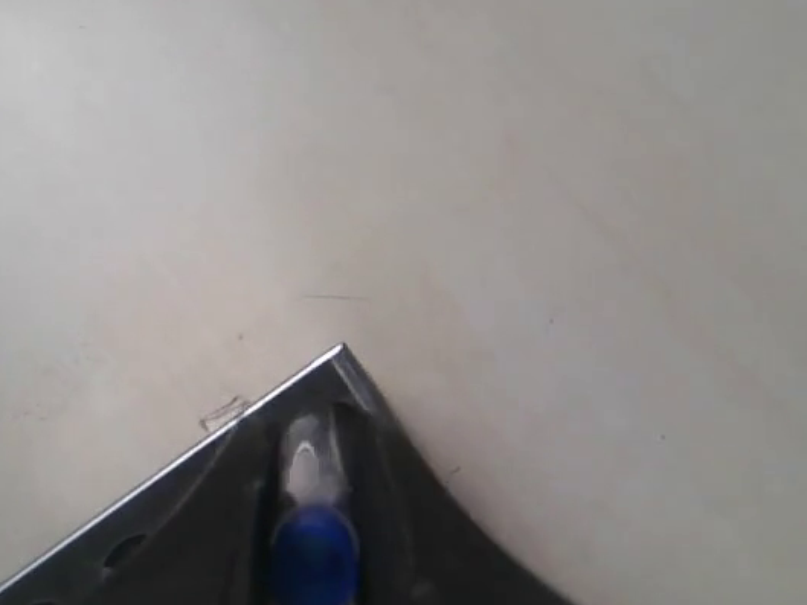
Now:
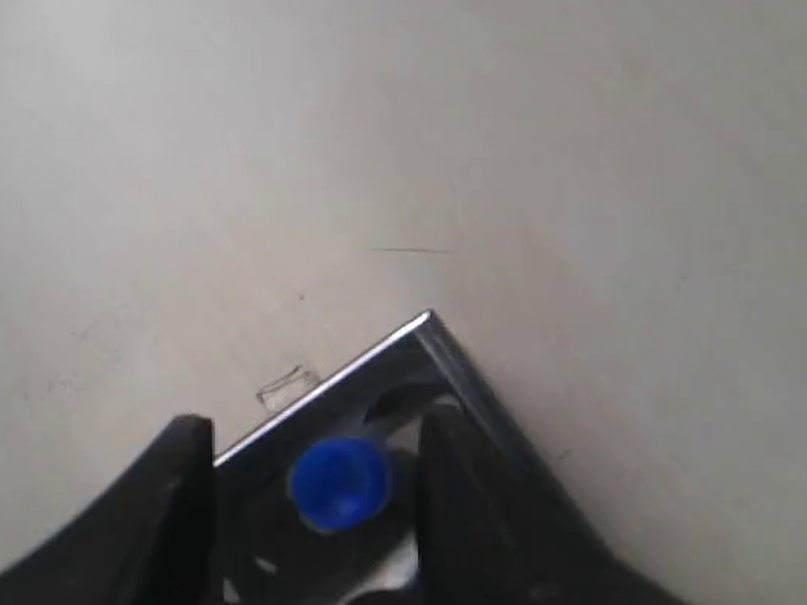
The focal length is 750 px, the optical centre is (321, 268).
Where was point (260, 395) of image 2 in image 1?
[203, 422]
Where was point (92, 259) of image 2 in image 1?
[55, 304]
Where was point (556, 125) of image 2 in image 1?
[450, 197]
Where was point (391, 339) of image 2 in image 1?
[312, 366]
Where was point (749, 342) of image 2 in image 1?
[601, 374]
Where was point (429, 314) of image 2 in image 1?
[342, 346]
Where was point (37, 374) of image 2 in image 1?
[2, 405]
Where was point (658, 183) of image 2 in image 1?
[530, 246]
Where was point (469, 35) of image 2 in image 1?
[381, 122]
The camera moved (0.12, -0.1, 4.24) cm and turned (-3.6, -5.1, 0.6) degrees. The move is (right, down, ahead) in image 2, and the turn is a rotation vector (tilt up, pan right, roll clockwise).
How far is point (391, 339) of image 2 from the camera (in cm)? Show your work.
Same point in image 1: (312, 366)
Lens distortion: small
With the camera's turn undone = (312, 366) rotated by (3.6, 5.1, -0.6) degrees = (380, 318)
Shift in y = 318 - 339 = -21 px
Pixels from centre = 318 - 268 = 50 px
Depth = (focal length · move down - pixels from centre · move ahead) / shift = (750 · (-0.1) - 50 · 4.24) / (-21) = (-75 - 212) / (-21) = -287 / (-21) = 13.7 cm
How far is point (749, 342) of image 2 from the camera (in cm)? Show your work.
Same point in image 1: (601, 374)
Lens distortion: small
With the camera's turn undone = (601, 374) rotated by (3.6, 5.1, -0.6) degrees = (679, 326)
Shift in x = 679 - 749 = -70 px
Pixels from centre = 679 - 321 = 358 px
Depth = (focal length · move right - pixels from centre · move ahead) / shift = (750 · 0.12 - 358 · 4.24) / (-70) = (90 - 1517.92) / (-70) = -1427.92 / (-70) = 20.4 cm
